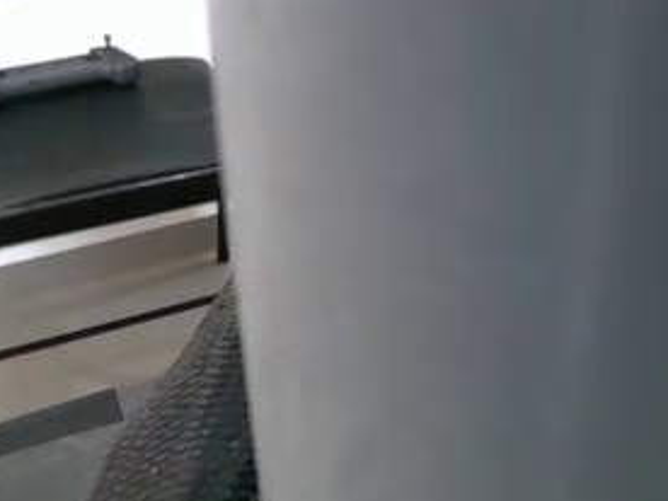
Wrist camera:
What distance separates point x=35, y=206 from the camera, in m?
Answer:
Roughly 0.943 meters from the viewpoint.
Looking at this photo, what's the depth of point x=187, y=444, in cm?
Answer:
Around 7.0 centimeters.
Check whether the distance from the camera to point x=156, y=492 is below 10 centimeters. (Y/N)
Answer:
Y
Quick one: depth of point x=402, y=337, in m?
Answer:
About 0.056 meters from the camera.
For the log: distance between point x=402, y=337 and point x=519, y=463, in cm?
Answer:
About 0.9 centimeters, straight-line.
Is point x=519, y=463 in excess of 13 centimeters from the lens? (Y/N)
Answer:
N
